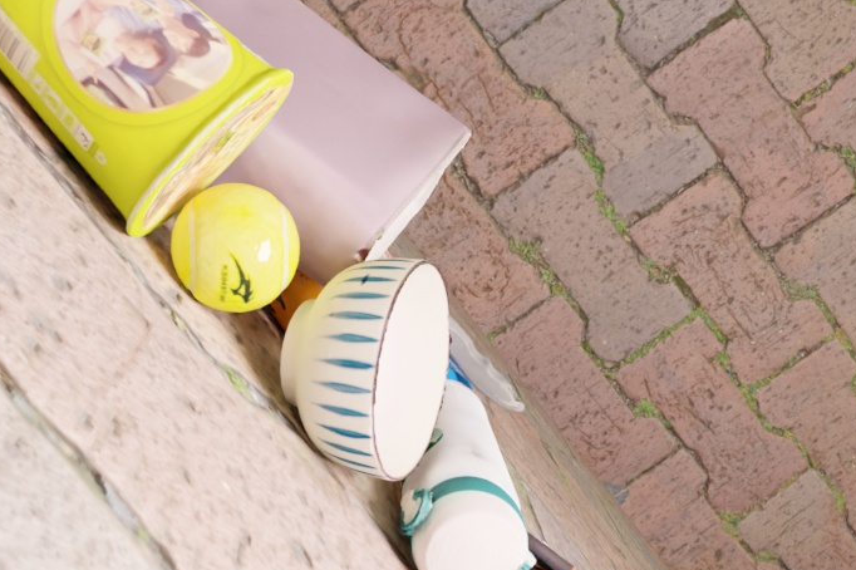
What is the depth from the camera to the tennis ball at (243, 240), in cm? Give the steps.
Edge pixels: (237, 182), (237, 313)
True size across the view ≈ 6.7 cm
Apparent size = 313 - 182 = 131 px
Focal length ≈ 1150 px
Depth = focal length × true size / apparent size = 1150 × 6.7 / 131 = 58.8 cm
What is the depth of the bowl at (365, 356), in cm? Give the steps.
Edge pixels: (382, 258), (382, 479)
True size across the view ≈ 11.7 cm
Apparent size = 479 - 258 = 221 px
Depth = focal length × true size / apparent size = 1150 × 11.7 / 221 = 60.9 cm
